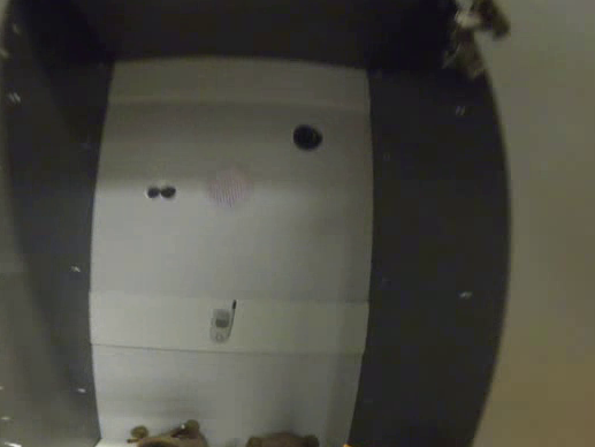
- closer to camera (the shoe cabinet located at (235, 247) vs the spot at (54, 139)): the spot at (54, 139)
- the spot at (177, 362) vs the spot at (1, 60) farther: the spot at (177, 362)
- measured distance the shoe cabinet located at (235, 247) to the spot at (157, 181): 0.131 m
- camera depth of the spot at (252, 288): 0.424 m
